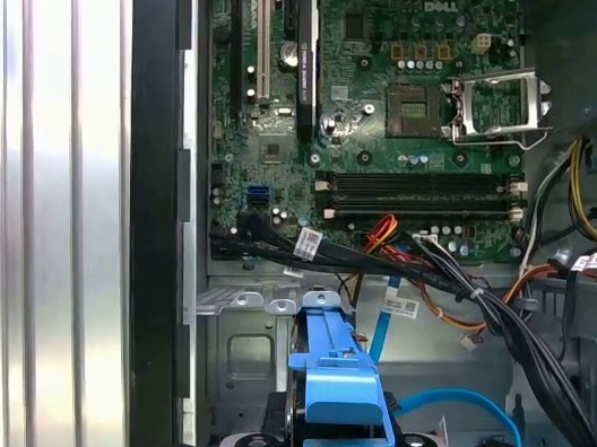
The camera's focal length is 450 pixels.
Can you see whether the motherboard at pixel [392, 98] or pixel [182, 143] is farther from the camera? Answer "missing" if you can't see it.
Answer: motherboard at pixel [392, 98]
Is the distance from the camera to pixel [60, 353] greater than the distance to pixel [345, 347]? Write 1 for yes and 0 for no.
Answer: 1
